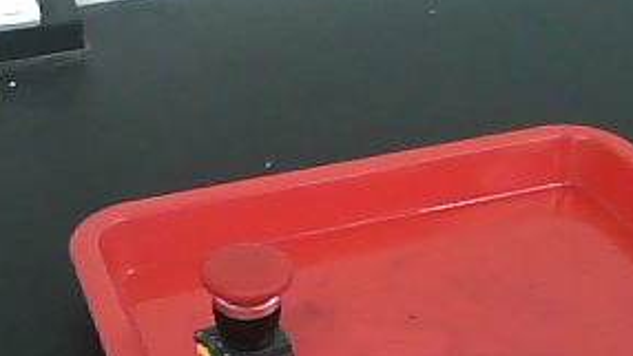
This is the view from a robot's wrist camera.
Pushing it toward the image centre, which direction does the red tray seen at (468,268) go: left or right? left
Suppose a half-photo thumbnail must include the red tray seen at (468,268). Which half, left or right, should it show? right
